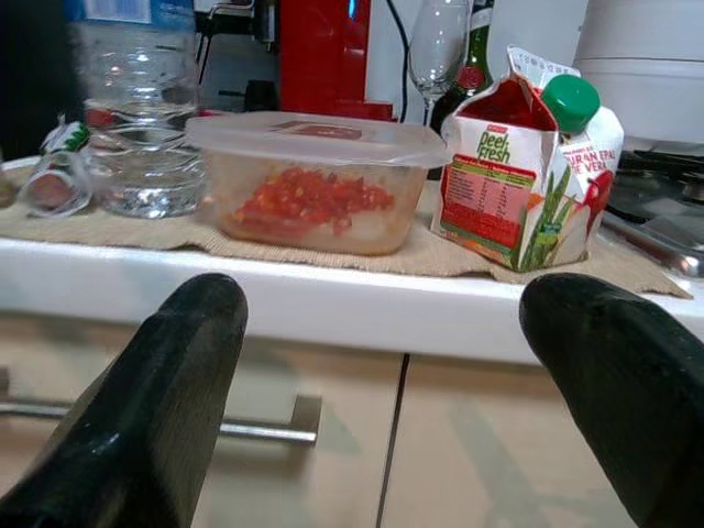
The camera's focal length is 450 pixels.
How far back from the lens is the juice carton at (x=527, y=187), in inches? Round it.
9

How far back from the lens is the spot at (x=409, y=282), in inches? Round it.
8

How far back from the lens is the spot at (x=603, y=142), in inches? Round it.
9

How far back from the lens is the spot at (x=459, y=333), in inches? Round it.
9

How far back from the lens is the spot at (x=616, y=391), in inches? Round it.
3

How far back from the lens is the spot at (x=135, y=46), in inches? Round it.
9

